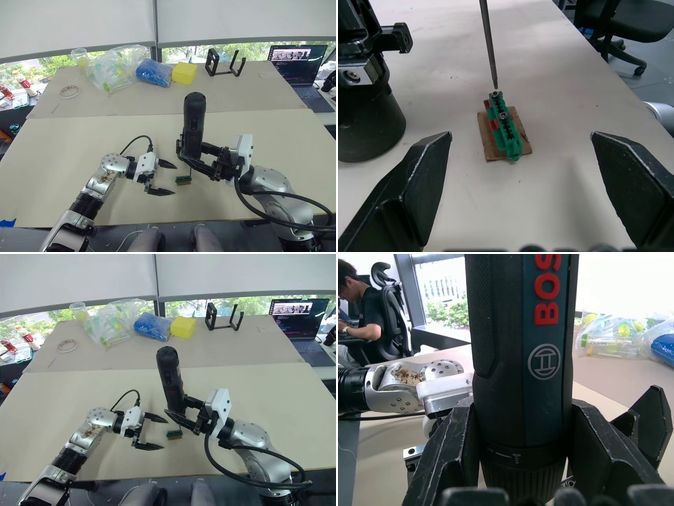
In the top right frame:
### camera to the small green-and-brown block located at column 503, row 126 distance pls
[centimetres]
around 12 cm

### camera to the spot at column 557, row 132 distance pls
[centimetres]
around 14 cm

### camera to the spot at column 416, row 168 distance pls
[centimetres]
around 6 cm

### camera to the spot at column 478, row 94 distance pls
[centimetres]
around 17 cm

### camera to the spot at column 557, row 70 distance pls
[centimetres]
around 19 cm

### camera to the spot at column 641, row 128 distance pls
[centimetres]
around 14 cm

